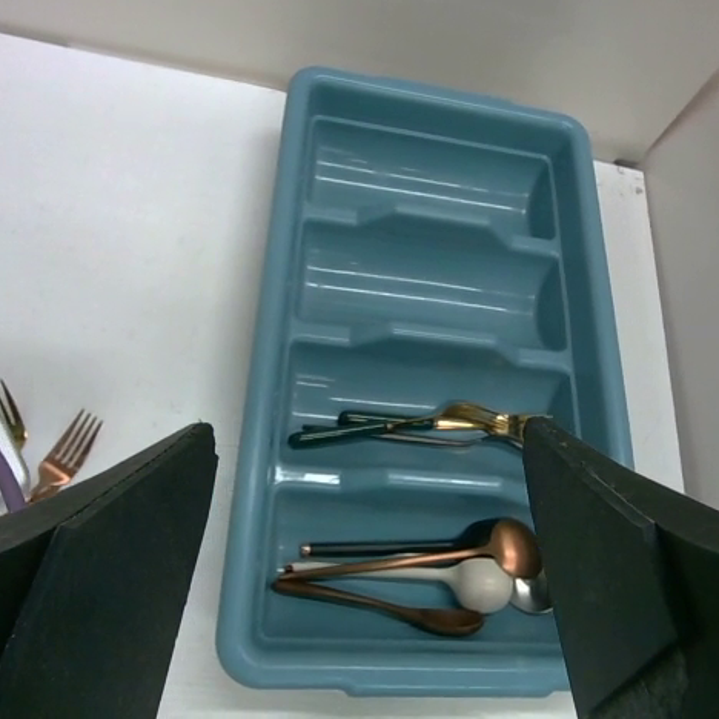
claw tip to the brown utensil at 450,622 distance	13.8 inches.
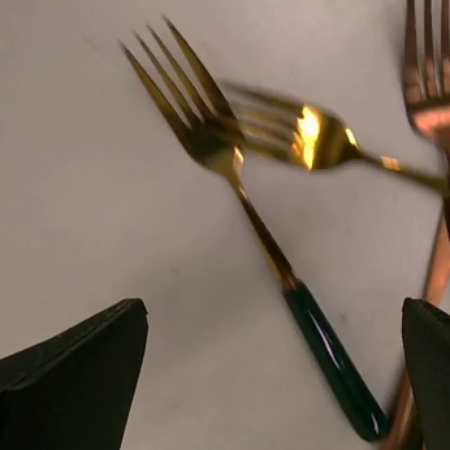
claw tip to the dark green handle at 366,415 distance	4.1 inches.
